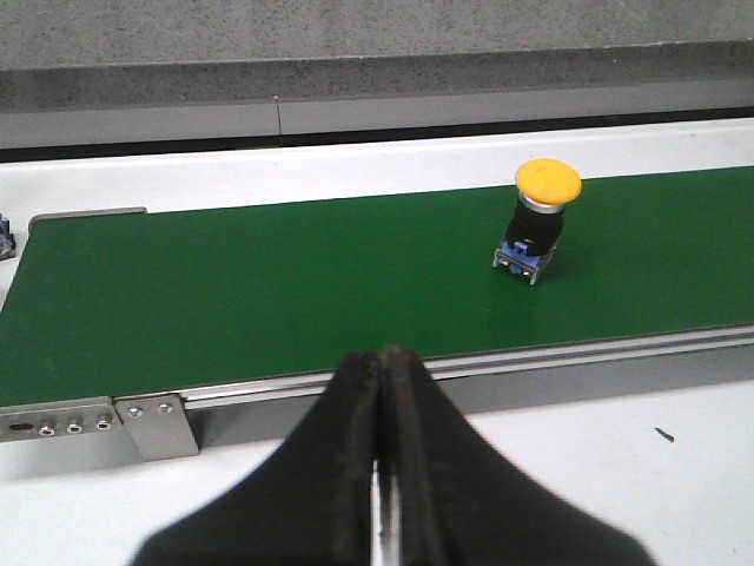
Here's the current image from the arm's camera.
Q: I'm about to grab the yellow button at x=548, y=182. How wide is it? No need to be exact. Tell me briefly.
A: Side to side, the width of the yellow button at x=548, y=182 is about 4 centimetres.
